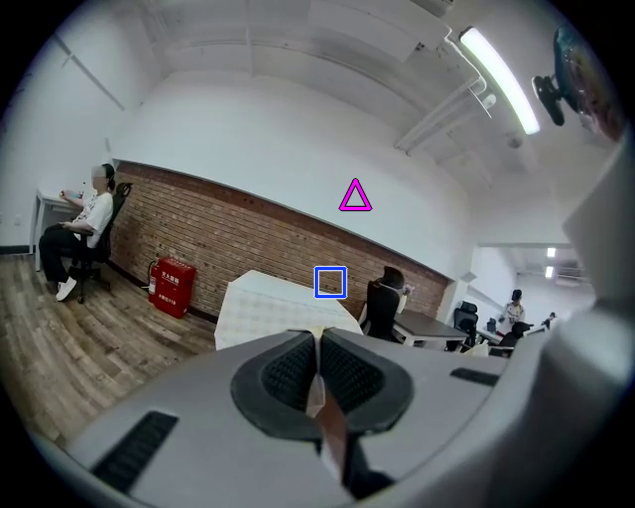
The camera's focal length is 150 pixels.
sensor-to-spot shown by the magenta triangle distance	5 feet
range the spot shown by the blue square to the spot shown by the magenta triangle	3 feet
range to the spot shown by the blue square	5 feet
